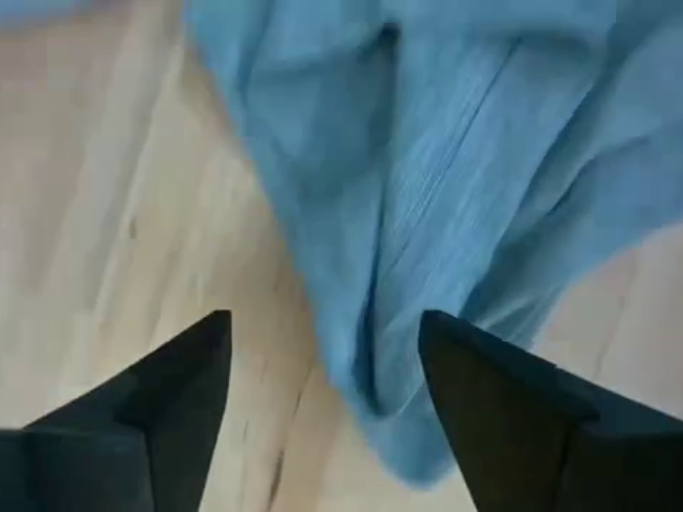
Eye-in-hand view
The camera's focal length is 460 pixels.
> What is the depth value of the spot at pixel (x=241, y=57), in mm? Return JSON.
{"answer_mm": 162}
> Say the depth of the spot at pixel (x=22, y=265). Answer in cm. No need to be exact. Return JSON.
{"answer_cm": 16}
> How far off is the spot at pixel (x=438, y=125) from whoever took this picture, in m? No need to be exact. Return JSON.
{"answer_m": 0.16}
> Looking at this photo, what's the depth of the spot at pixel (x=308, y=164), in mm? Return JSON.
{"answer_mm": 169}
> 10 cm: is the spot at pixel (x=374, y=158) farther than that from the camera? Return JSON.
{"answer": true}
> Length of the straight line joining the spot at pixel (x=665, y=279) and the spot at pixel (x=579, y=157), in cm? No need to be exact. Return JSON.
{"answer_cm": 6}
